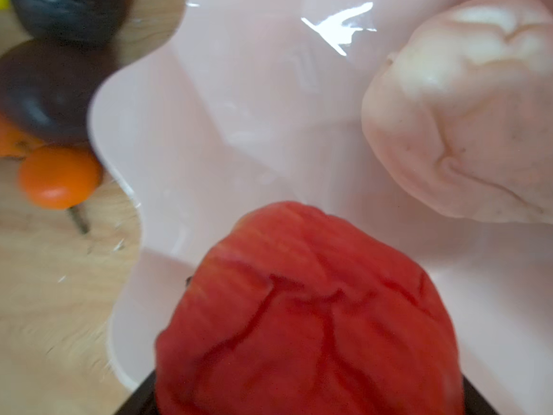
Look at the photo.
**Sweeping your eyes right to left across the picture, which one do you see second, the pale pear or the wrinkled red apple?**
the wrinkled red apple

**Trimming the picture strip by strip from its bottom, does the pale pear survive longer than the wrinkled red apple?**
yes

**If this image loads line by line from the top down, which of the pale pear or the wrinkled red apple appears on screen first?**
the pale pear

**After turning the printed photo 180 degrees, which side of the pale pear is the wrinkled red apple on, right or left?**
right

